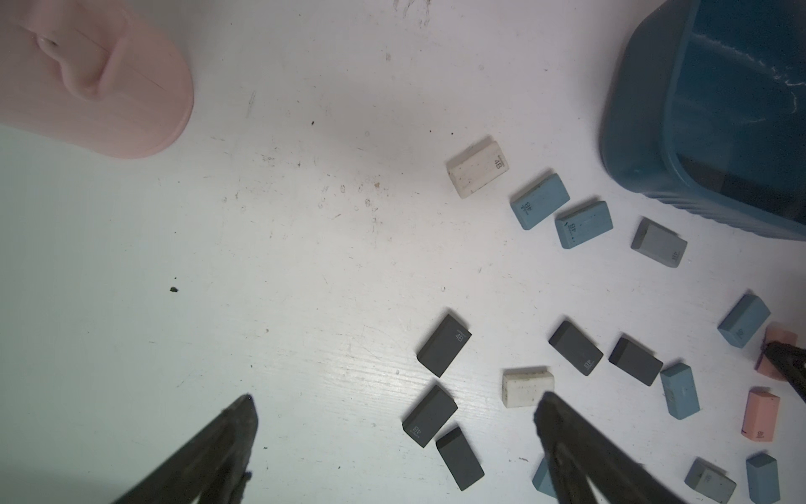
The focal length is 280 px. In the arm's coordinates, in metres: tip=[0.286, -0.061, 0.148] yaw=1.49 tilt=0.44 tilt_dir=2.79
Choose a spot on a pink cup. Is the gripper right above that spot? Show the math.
Pink cup: pixel (109, 109)
Going straight down, the gripper lands at: (377, 305)
Error right in the picture ≈ -0.144 m
Error up in the picture ≈ 0.117 m
Picture right, in the arm's axes = (cos(yaw), sin(yaw)) = (cos(1.49), sin(1.49)) = (0.081, 0.997)
Picture up, in the arm's axes = (-sin(yaw), cos(yaw)) = (-0.997, 0.081)
Move = error right × picture right + error up × picture up = -0.144 × (0.081, 0.997) + 0.117 × (-0.997, 0.081) = (-0.128, -0.134) m
New position = tip + move = (0.286, -0.061) + (-0.128, -0.134) = (0.158, -0.195) m
Length of the move = √((-0.128)² + (-0.134)²) = 0.185 m
Lined up (within 0.02 m)? 0.185 ≥ 0.02, so no
